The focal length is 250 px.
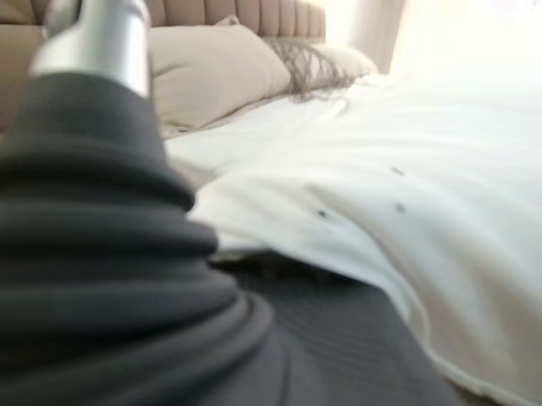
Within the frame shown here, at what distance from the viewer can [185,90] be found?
608 millimetres

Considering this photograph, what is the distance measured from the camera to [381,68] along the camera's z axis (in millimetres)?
2548

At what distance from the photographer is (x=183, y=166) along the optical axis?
49.2 cm

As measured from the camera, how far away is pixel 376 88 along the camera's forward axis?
1.11 meters

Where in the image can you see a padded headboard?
(229,13)

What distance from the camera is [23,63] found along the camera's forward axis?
52.0 cm
